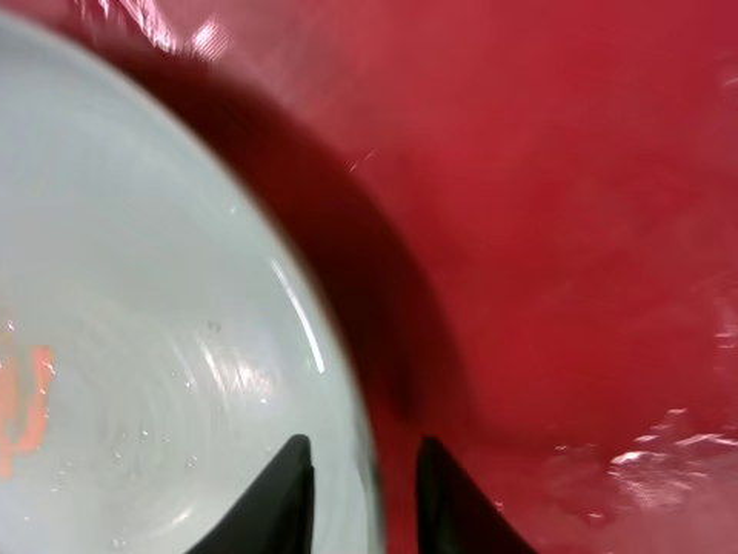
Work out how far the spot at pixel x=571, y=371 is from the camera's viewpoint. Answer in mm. 94 mm from the camera.
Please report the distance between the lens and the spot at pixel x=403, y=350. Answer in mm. Somewhere near 102 mm.
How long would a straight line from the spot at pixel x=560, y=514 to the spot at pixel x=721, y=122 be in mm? approx 79 mm
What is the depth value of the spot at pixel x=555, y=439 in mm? Depth: 99 mm.
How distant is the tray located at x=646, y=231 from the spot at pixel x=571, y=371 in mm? Estimated: 29 mm.
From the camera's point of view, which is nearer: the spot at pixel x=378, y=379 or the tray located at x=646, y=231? It looks like the tray located at x=646, y=231 is nearer.
